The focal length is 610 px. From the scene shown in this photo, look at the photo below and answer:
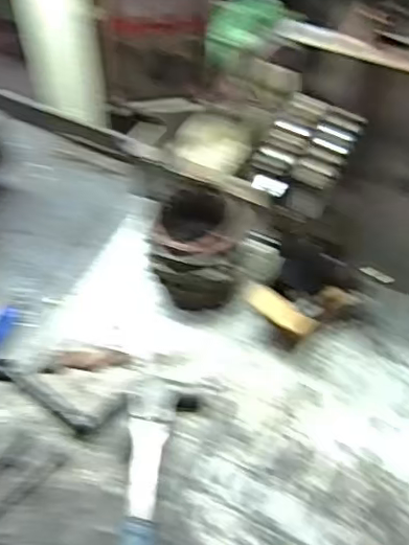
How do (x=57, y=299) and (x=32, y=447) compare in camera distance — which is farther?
(x=57, y=299)

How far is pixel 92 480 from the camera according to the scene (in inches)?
25.77

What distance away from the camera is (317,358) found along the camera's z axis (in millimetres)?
742

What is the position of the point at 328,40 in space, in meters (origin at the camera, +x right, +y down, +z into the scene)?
(0.111, -0.208, 0.535)

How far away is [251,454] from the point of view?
2.193 feet

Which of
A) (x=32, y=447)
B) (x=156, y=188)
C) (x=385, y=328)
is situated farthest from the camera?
(x=156, y=188)

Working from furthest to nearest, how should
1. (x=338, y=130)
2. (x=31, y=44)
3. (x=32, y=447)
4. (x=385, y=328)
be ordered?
(x=31, y=44), (x=385, y=328), (x=32, y=447), (x=338, y=130)

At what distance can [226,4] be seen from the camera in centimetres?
96.4

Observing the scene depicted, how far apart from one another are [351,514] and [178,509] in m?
0.18

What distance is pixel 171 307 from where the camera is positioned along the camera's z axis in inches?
30.67

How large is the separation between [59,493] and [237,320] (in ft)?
0.95

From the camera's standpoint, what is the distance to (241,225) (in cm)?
72.7

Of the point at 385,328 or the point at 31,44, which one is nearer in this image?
the point at 385,328

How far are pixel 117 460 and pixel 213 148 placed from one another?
1.922 ft

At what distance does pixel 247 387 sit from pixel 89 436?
0.19m

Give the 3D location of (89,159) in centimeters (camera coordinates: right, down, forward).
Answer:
(-18.7, -18.4, 97.1)

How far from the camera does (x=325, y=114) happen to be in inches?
23.99

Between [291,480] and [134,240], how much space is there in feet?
1.22

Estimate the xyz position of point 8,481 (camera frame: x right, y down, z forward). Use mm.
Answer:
(-206, 219, 643)

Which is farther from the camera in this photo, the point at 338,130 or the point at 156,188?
the point at 156,188

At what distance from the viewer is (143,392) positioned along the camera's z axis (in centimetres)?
68.7

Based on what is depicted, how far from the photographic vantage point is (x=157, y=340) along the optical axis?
0.76 metres

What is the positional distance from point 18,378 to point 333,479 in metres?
0.37
